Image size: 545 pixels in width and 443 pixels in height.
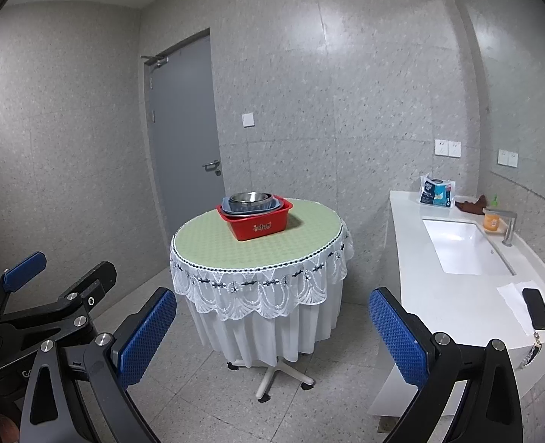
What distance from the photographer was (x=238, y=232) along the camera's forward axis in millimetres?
660

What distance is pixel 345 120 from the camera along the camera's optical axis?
118.1 cm

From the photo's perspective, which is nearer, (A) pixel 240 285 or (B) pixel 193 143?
(A) pixel 240 285

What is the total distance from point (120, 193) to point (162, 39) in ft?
4.662

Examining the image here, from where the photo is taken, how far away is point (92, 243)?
1.468 metres

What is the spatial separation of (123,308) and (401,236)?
2.100 meters

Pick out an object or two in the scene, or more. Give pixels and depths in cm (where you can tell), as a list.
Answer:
- red basin (258, 226): 66.2 cm
- steel bowl (250, 199)
- brown cloth (472, 207)
- grey door (185, 132): 167.2 cm
- round table (200, 244): 68.0 cm
- black phone (537, 308)

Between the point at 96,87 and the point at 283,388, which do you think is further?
the point at 96,87

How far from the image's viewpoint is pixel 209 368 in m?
1.129

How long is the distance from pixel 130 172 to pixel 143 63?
3.429ft

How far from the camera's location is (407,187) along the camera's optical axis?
116.6 cm

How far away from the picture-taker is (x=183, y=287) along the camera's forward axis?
0.639 meters

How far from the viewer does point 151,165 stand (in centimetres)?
191.1

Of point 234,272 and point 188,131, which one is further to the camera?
point 188,131

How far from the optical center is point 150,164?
6.255 feet

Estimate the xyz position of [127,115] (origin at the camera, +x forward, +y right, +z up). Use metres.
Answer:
(1.608, -1.281, 0.933)

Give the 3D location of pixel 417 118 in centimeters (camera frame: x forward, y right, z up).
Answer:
(100.2, 79.5, 56.6)

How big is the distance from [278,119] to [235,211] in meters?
0.907
